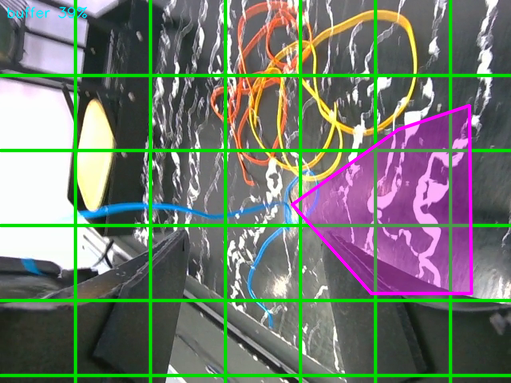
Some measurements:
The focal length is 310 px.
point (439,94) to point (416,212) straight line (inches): 3.8
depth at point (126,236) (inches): 23.3
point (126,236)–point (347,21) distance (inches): 20.0
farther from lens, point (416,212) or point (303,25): point (303,25)
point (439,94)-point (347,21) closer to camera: point (439,94)
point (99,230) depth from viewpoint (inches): 22.6
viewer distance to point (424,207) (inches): 10.1
